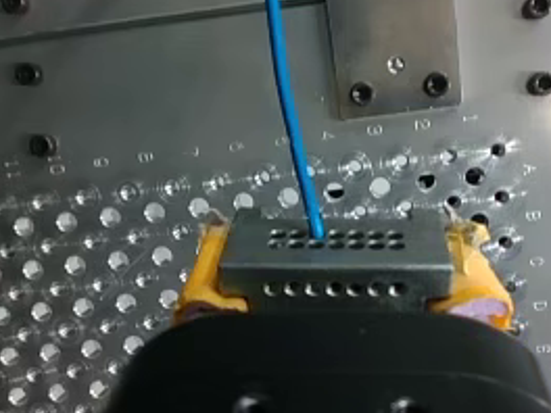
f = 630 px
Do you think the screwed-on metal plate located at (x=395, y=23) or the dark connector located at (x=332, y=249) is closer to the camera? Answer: the dark connector
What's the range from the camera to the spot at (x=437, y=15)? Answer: approximately 0.269 meters
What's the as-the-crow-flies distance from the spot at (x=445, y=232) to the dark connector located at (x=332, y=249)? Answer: approximately 0.023 meters
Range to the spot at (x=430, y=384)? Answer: approximately 0.075 meters
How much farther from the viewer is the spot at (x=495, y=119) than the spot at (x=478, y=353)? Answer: approximately 0.196 meters
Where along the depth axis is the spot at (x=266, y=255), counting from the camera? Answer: approximately 0.117 meters
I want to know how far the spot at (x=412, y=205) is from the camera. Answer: approximately 0.288 meters
